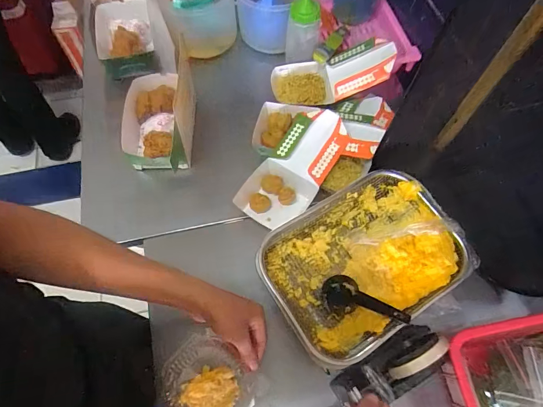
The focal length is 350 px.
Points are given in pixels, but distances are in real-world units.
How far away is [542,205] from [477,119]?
192 mm

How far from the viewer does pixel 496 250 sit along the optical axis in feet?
2.142

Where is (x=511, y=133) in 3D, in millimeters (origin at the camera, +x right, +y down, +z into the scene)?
(407, -120, 593)

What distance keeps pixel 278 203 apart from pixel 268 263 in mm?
155

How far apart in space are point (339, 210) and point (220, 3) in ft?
1.760

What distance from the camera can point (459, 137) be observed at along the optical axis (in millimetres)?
639

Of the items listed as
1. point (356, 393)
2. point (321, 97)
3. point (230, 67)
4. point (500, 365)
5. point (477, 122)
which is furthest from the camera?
point (230, 67)

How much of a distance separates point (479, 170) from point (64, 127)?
1566 mm

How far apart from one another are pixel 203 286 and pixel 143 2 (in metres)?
0.692

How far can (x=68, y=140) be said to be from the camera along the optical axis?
1.554 meters

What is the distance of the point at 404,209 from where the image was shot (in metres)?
0.597

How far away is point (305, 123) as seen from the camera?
647 millimetres

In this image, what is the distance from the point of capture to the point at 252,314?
0.486 meters

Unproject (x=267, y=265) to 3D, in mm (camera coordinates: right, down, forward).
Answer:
(-6, 96, 538)

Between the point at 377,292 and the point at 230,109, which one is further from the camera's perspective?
the point at 230,109

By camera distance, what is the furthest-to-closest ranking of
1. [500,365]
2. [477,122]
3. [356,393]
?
[477,122], [500,365], [356,393]

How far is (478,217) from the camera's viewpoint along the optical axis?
2.236 feet

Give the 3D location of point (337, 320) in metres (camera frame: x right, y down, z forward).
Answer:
(0.099, 0.176, 0.525)

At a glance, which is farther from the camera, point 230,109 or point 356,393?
point 230,109

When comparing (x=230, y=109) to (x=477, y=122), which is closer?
(x=477, y=122)

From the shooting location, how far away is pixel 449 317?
1.873ft

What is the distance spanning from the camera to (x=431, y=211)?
1.856 feet

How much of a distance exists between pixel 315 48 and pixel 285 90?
4.15 inches
